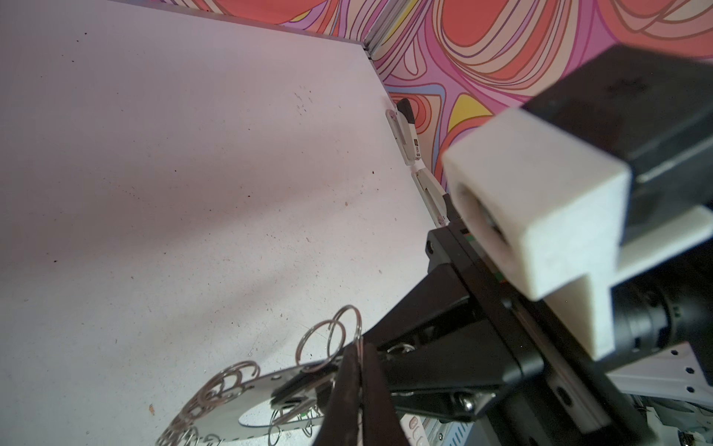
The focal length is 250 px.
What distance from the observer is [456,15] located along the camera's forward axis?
601 millimetres

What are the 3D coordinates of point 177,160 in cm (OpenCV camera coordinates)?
(-24.4, -7.4, 33.5)

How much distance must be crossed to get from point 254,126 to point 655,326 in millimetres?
477

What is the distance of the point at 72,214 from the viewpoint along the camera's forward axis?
0.261m

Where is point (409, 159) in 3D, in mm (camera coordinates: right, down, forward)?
(130, -142, 635)

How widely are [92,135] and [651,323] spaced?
49.6 centimetres

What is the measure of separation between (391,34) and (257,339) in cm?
79.8

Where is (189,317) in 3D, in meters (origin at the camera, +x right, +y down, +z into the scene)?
(-0.194, 0.106, 0.286)

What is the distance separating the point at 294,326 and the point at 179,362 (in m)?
0.131

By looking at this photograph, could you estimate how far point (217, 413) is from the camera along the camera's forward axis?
0.109 meters

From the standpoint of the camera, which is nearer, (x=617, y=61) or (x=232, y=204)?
(x=617, y=61)

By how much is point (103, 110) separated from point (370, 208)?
40.9cm

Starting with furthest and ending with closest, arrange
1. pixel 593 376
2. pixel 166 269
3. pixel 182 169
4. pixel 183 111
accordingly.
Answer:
pixel 183 111 → pixel 182 169 → pixel 166 269 → pixel 593 376

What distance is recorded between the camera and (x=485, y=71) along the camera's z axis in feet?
1.943

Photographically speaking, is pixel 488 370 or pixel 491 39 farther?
pixel 491 39

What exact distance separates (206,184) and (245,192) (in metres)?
0.051

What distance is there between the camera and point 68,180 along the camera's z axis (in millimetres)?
268

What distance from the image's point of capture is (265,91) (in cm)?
46.1

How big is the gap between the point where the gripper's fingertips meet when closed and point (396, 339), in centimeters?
2.3

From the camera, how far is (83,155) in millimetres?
282

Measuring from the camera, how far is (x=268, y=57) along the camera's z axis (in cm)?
49.4

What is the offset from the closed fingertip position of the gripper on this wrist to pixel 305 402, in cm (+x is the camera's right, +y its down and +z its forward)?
(-2.3, 2.5, 1.7)

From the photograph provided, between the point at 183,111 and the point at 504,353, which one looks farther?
the point at 183,111

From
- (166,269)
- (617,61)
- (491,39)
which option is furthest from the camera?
(491,39)

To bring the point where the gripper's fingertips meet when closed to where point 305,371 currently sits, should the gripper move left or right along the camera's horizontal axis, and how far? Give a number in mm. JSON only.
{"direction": "left", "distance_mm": 21}

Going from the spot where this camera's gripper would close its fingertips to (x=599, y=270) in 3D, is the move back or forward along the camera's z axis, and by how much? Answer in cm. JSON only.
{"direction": "back", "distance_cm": 3.7}

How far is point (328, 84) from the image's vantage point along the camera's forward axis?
1.874 feet
